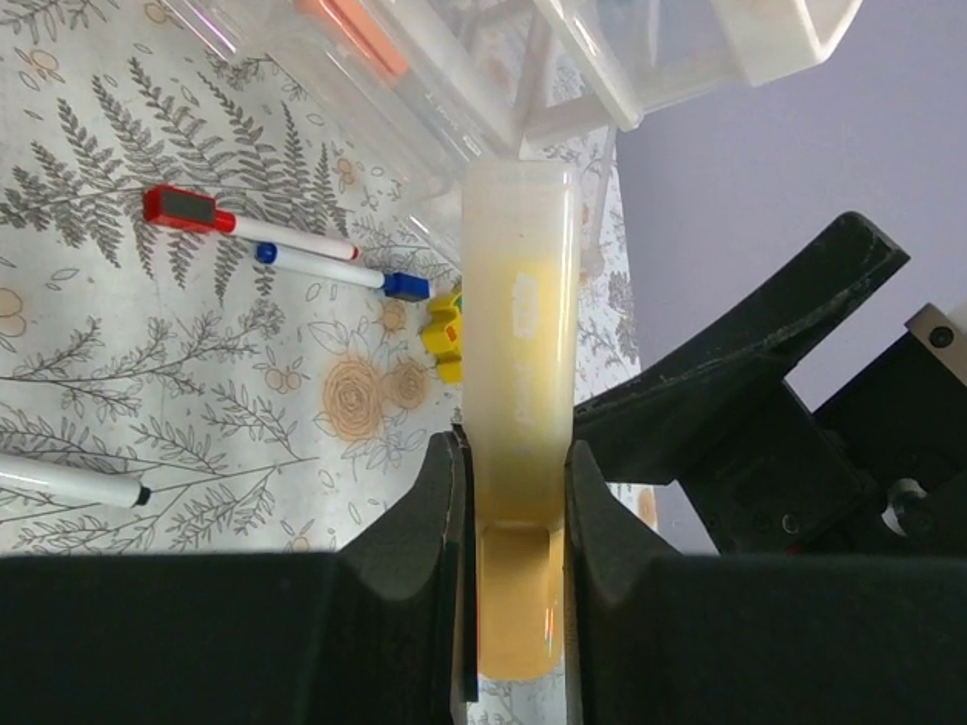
If a banner gradually covered the image from the bottom up, which of the blue-capped pen at (337, 268) or the black-tipped pen at (16, 471) would be hidden first?
(1) the black-tipped pen (2) the blue-capped pen
1
Starting a slow downward pan at the top of the picture, which would a viewer see before the other: the blue-capped pen at (337, 268) or the black-tipped pen at (16, 471)?
(1) the black-tipped pen (2) the blue-capped pen
2
